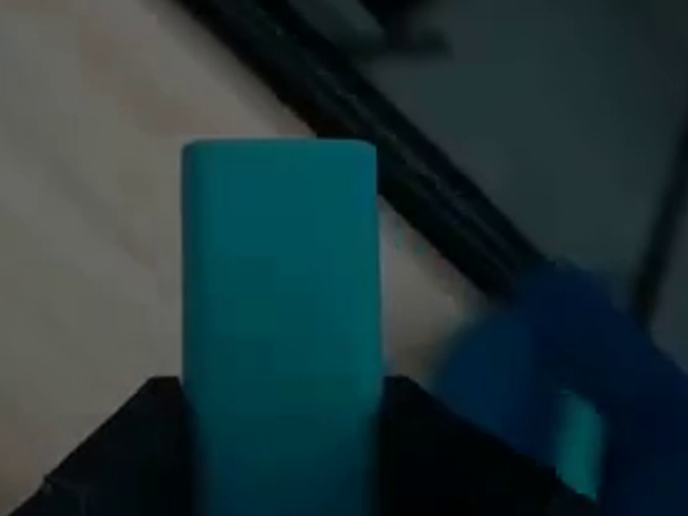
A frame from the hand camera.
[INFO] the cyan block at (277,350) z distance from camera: 0.093 m
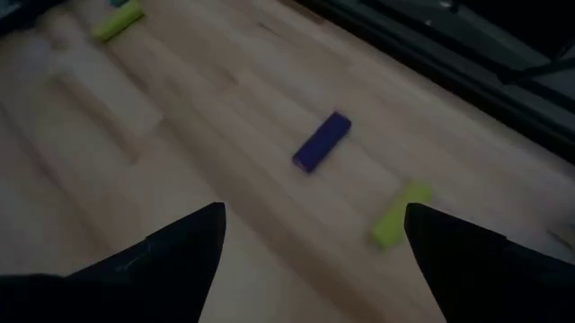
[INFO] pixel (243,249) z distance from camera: 0.288 m
